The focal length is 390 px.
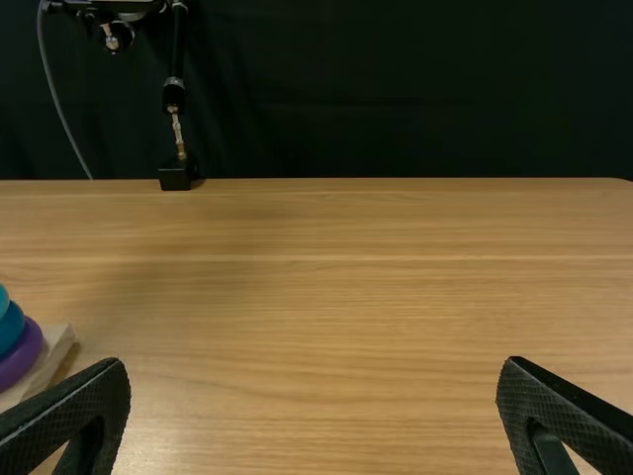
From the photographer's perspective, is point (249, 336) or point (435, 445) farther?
point (249, 336)

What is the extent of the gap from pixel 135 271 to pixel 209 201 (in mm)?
176

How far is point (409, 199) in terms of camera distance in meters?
0.547

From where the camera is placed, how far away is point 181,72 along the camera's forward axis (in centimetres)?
59.8

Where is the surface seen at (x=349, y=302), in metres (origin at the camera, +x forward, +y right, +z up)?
(0.357, 0.037, -0.058)

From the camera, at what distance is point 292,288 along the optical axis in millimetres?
376

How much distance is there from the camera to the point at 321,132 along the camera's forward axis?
691mm

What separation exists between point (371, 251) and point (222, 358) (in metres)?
0.205

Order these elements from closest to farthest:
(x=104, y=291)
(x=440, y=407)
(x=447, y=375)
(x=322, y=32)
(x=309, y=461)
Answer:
(x=309, y=461), (x=440, y=407), (x=447, y=375), (x=104, y=291), (x=322, y=32)

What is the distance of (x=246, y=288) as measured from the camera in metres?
0.378

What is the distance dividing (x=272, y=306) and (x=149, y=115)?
50.3cm

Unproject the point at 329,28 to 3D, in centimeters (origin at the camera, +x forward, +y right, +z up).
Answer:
(60.6, 3.1, 33.6)

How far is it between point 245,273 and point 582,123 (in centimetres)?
64.1

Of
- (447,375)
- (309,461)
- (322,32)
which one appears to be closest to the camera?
(309,461)

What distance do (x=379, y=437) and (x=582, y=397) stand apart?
200 mm

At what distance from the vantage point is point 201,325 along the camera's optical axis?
335 millimetres

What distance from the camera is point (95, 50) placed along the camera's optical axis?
24.97 inches

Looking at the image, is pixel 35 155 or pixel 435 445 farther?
pixel 35 155

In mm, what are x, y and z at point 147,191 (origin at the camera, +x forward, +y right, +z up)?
(592, -251, 74)

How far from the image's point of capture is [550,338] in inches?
12.27

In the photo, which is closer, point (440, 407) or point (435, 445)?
point (435, 445)

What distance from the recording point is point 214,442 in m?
0.242

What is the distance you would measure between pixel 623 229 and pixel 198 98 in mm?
658
